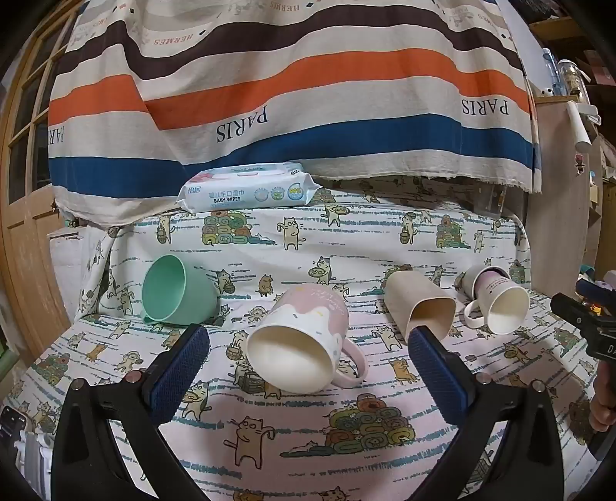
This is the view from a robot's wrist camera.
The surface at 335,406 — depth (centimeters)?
roughly 18.4 centimeters
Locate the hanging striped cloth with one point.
293,89
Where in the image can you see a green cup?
175,289
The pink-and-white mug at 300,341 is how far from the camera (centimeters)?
roughly 23.0 centimeters
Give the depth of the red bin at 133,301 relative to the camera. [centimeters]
not visible
